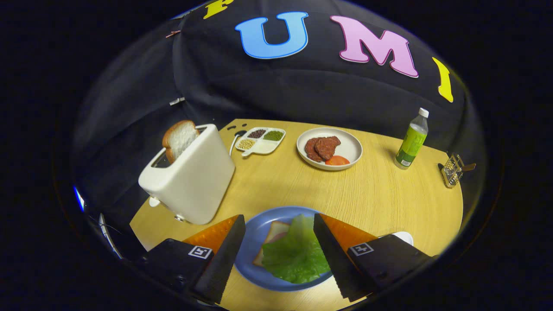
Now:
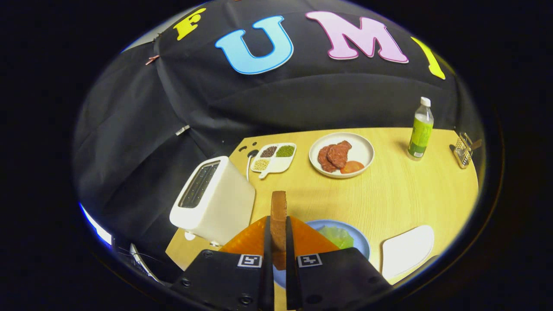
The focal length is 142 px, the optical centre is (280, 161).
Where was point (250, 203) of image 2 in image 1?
[228, 178]
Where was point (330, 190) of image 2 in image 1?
[312, 179]
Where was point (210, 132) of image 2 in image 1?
[203, 108]
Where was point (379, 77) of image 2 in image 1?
[383, 84]
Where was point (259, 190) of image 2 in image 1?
[239, 168]
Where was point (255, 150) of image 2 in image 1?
[244, 131]
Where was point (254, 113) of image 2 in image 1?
[252, 96]
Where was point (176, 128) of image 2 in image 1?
[171, 99]
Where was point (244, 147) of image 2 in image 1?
[233, 126]
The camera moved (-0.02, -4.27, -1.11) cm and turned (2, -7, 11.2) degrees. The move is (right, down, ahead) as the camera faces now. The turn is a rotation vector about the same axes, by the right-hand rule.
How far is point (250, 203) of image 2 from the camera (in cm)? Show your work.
Same point in image 1: (228, 178)
Lens distortion: too large to triangulate
Depth ≈ 36.2 cm
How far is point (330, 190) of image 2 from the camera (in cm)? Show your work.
Same point in image 1: (312, 179)
Lens distortion: too large to triangulate
Depth ≈ 34.9 cm
